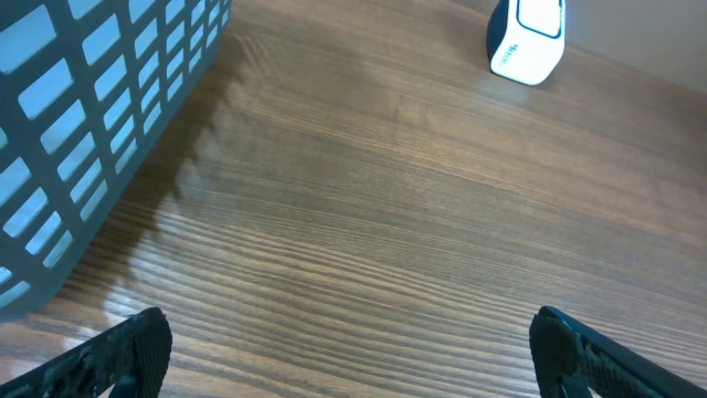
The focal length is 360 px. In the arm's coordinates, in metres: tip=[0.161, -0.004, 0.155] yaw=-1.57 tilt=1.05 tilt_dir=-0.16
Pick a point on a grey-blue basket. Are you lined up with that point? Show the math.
Grey-blue basket: at (106, 60)
Going straight down, the gripper lands at: (280, 387)
Error right in the image: about -0.113 m
Error up in the image: about 0.126 m
Image right, in the arm's axes = (cos(yaw), sin(yaw)) = (cos(-1.57), sin(-1.57)) = (0.001, -1.000)
Image up, in the arm's axes = (-sin(yaw), cos(yaw)) = (1.000, 0.001)
Move = error right * image right + error up * image up = -0.113 * (0.001, -1.000) + 0.126 * (1.000, 0.001) = (0.126, 0.113) m
Goal = tip + move = (0.161, -0.004) + (0.126, 0.113) = (0.287, 0.109) m
Distance to move = sqrt(0.126^2 + 0.113^2) = 0.169 m
Lined up (within 0.02 m)? 0.169 >= 0.02, so no
